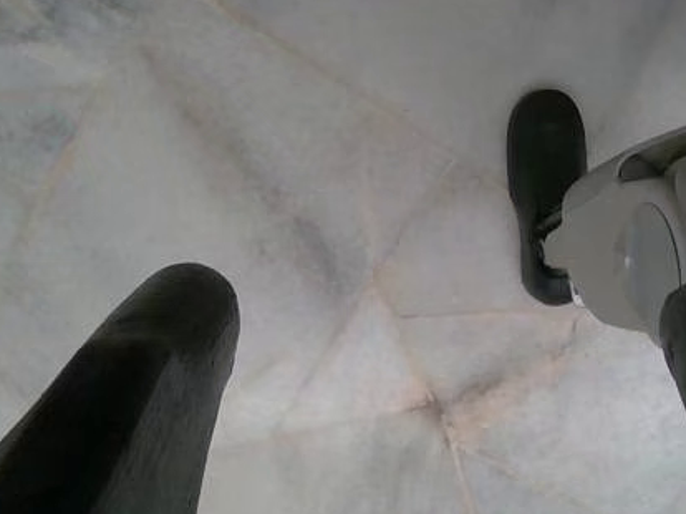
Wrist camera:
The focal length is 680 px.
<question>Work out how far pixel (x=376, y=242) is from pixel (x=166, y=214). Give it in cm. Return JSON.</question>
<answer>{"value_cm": 19.2}</answer>
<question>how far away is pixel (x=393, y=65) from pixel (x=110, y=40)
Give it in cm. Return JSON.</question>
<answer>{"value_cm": 24.5}</answer>
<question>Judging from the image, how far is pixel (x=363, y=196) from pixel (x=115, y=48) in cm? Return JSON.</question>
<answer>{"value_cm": 24.8}</answer>
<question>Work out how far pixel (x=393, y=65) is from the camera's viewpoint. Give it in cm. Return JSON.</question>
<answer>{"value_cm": 57.8}</answer>
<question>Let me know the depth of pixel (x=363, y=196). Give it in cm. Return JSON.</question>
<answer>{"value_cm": 60.5}</answer>
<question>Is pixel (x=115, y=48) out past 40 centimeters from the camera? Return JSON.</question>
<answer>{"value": true}</answer>
